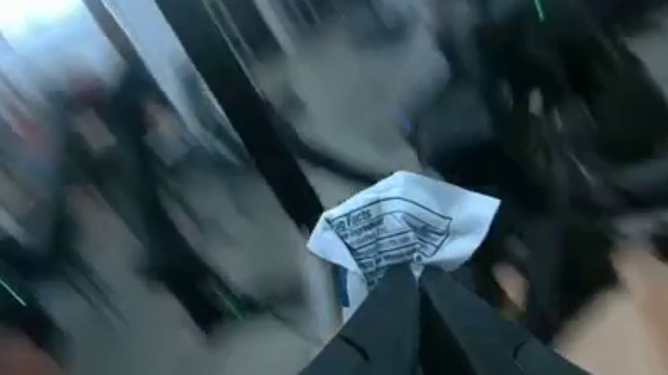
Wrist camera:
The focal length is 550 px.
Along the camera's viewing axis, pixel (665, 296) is 0.454 meters out.
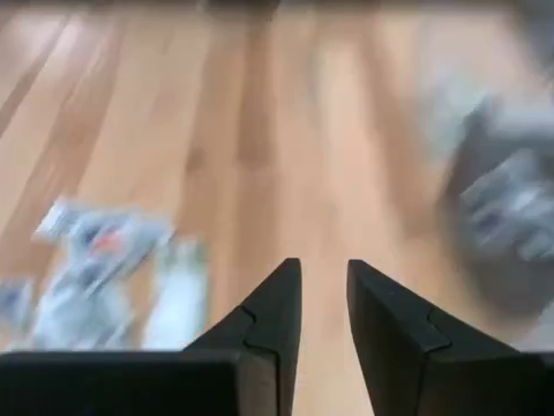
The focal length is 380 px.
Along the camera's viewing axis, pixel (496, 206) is 0.307 meters out.
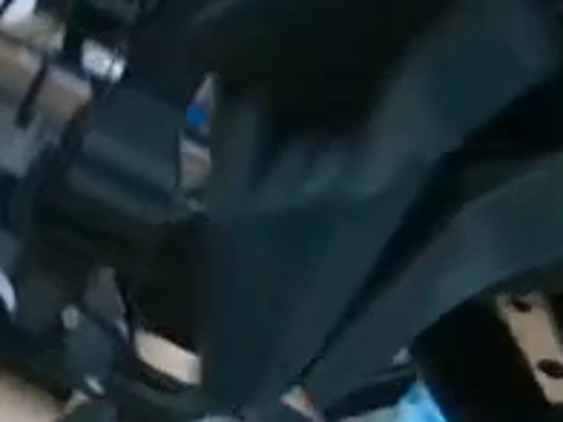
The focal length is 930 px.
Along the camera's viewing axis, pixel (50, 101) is 1.754 meters out.
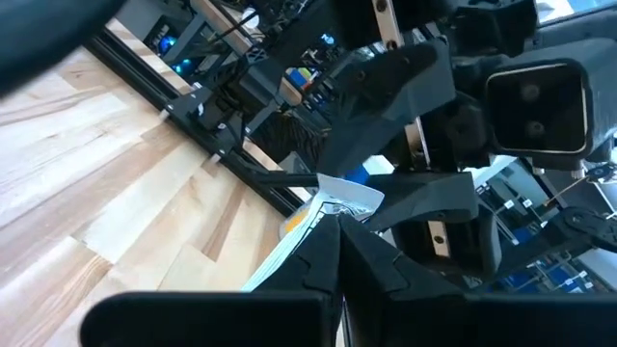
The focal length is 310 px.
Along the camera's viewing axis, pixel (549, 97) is 0.137 meters out.
